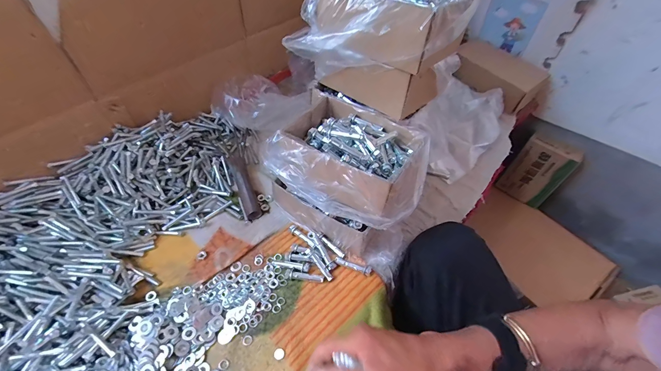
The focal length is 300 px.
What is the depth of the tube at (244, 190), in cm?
52.9
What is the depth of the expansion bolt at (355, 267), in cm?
44.7
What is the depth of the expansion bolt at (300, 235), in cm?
47.5
